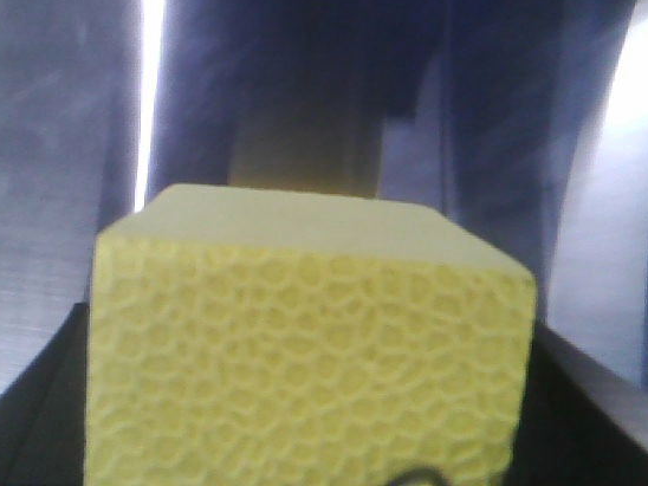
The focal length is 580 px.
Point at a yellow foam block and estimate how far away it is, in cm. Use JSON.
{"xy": [290, 338], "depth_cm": 7.5}
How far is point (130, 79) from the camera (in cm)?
18.3
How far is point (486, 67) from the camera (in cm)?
17.8
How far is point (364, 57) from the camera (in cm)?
17.9
